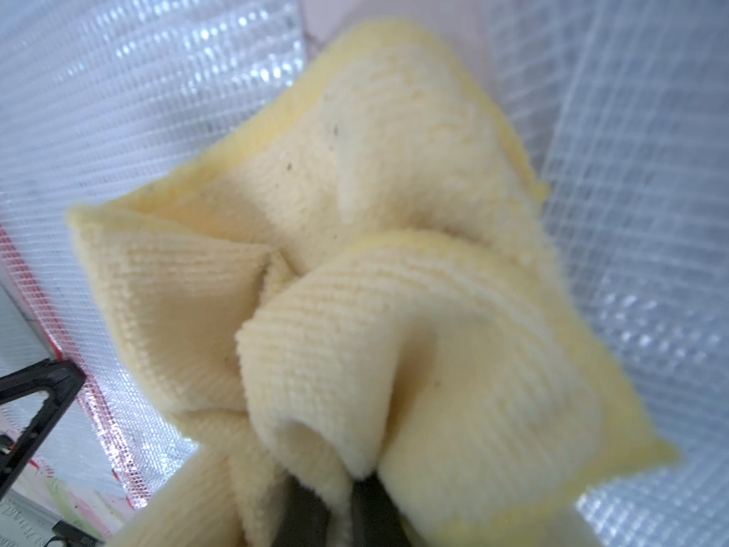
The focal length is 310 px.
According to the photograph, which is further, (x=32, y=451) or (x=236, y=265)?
(x=32, y=451)

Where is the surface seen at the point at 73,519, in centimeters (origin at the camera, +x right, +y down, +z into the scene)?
(-35.1, 27.6, 33.4)

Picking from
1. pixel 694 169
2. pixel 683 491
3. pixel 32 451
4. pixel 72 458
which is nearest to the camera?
pixel 694 169

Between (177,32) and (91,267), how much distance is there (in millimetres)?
53

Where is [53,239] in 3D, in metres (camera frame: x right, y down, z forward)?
(-0.129, -0.013, 0.113)

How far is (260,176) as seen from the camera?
0.216ft

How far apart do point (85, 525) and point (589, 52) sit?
0.537 m

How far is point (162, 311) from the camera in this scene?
0.195 feet

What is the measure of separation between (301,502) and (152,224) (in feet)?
0.206

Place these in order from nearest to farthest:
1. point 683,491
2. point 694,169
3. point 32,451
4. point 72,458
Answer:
point 694,169 → point 683,491 → point 32,451 → point 72,458

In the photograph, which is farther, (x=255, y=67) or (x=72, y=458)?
(x=72, y=458)

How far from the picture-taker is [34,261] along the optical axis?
0.412 ft

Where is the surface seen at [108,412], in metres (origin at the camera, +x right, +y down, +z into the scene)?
(-0.153, 0.077, 0.168)

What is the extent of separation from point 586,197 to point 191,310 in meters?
0.080

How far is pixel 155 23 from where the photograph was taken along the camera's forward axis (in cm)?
6.7

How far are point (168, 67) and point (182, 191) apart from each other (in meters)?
0.031

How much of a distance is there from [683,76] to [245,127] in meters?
0.074

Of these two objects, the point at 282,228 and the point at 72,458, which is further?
the point at 72,458

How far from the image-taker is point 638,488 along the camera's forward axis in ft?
0.274

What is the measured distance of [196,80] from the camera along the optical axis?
0.070m

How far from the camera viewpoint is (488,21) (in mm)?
53

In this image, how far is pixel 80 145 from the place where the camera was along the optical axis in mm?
88

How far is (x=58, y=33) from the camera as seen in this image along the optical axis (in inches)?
2.95
